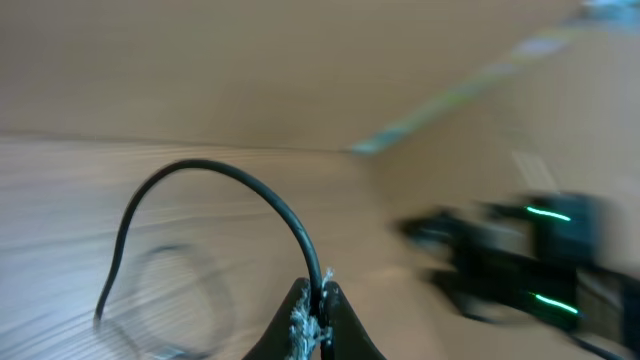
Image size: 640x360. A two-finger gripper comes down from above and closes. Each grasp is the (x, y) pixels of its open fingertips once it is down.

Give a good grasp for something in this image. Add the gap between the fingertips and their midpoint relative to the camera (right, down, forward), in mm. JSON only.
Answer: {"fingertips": [[113, 217], [137, 225]], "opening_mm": 35, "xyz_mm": [-308, 64, 510]}

